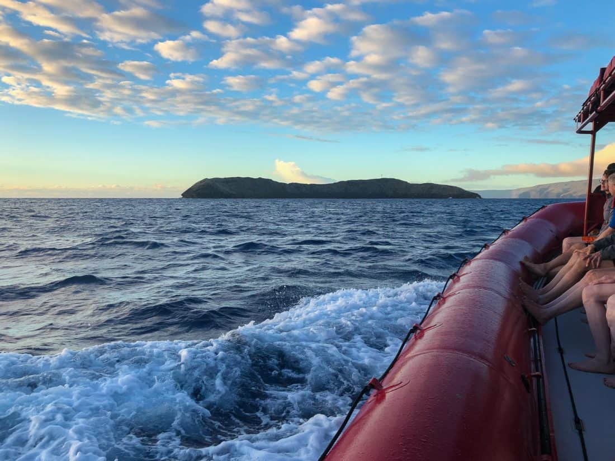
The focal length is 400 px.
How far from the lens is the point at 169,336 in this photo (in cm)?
687

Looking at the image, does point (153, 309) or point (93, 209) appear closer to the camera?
point (153, 309)

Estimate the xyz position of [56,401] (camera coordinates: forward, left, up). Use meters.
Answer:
(3.95, 2.47, -1.68)

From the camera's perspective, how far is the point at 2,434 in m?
3.55

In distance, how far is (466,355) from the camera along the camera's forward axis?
2654 mm

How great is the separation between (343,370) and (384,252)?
34.6 feet

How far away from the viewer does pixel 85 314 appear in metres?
8.09

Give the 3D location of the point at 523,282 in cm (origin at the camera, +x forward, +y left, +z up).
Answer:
(495, -266, -64)

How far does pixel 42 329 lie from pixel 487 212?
168 ft

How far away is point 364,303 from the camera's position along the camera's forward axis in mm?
7773

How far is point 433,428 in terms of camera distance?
1.98m

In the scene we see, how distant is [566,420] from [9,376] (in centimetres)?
547

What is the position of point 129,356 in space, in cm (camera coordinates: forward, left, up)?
(509, 226, -160)

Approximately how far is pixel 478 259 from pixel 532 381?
2.79 meters

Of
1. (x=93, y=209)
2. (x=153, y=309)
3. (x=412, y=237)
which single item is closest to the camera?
(x=153, y=309)

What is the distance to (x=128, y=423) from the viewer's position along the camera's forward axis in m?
3.85

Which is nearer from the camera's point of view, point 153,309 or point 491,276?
point 491,276

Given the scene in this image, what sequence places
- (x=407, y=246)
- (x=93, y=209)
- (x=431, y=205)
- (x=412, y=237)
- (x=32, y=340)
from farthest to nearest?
1. (x=431, y=205)
2. (x=93, y=209)
3. (x=412, y=237)
4. (x=407, y=246)
5. (x=32, y=340)

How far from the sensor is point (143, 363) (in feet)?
16.1

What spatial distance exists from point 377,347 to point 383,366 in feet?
2.11

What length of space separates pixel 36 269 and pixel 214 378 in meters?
11.2

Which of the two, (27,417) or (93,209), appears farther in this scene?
(93,209)

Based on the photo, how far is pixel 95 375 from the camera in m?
4.55
